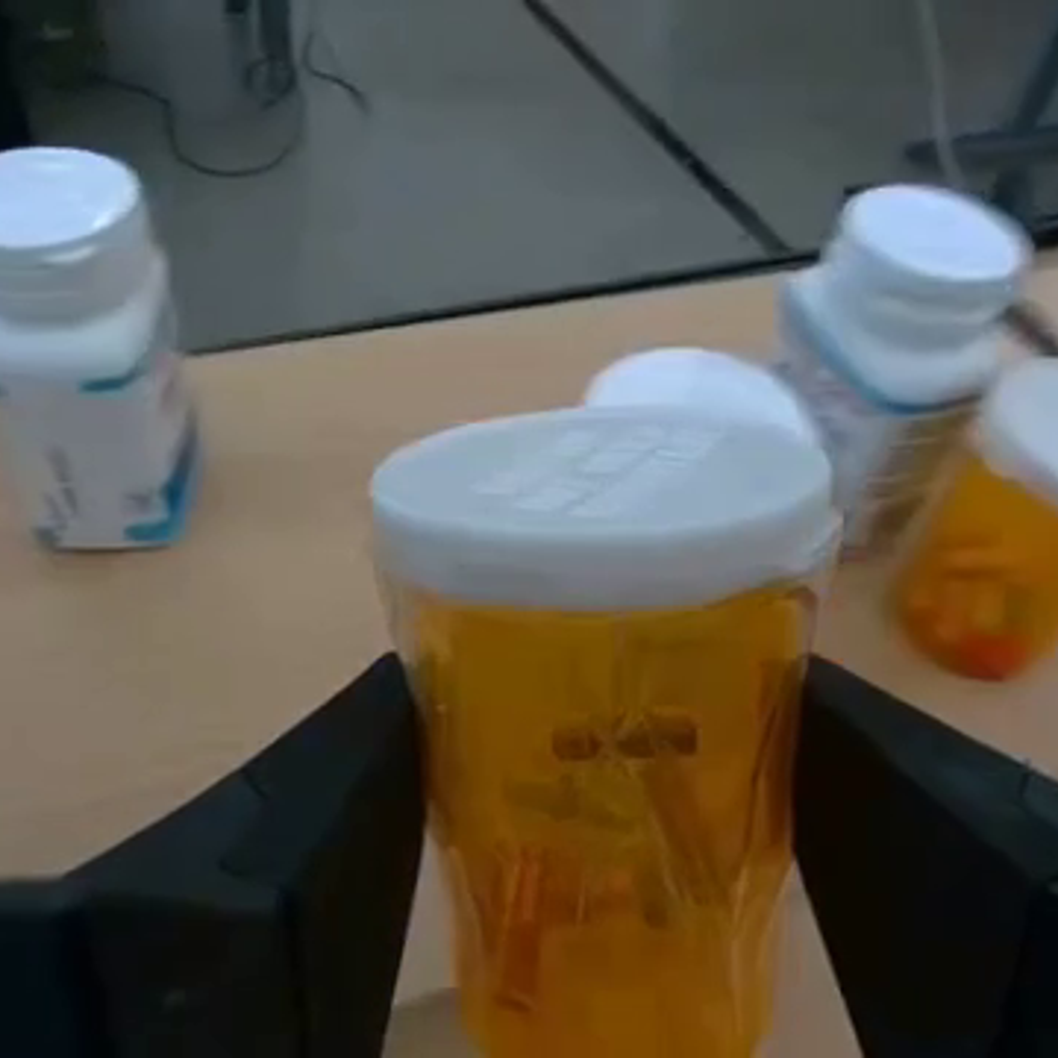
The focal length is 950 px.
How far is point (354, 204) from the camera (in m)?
2.202
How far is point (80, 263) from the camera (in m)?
0.182
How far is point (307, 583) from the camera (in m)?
0.235
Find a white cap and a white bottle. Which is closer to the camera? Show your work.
White cap: at (583, 509), depth ≈ 8.3 cm
White bottle: at (39, 210), depth ≈ 18.5 cm
Compare the depths: 8.3 < 18.5
Closer to the camera: white cap
